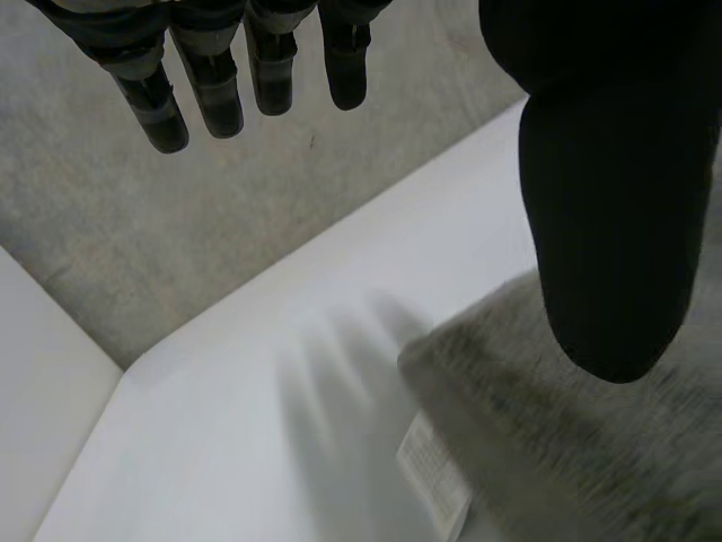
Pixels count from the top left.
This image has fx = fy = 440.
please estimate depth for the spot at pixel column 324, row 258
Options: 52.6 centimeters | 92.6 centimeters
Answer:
52.6 centimeters
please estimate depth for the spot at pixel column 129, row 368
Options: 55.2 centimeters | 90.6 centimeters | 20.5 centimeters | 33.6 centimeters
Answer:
55.2 centimeters
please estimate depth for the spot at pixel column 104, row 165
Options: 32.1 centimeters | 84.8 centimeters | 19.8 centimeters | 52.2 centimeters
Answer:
52.2 centimeters
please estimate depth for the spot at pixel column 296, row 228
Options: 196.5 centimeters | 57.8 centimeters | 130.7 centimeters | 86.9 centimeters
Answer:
57.8 centimeters
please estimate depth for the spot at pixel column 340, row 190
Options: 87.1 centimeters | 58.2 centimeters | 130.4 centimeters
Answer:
58.2 centimeters
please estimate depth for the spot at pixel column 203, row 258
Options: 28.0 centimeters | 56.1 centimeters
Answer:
56.1 centimeters
